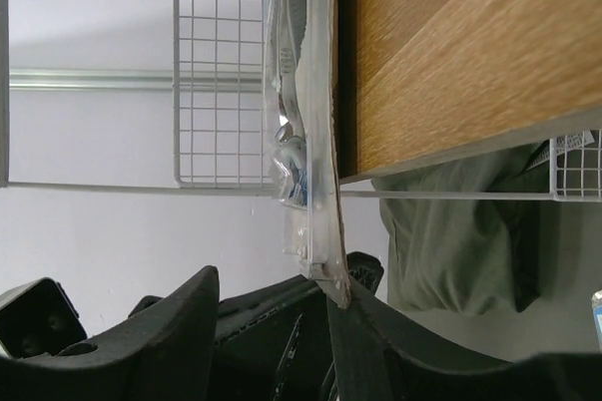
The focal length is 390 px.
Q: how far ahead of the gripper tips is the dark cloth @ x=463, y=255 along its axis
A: About 11.9 centimetres along the axis.
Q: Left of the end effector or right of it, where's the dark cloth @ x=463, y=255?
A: The dark cloth @ x=463, y=255? right.
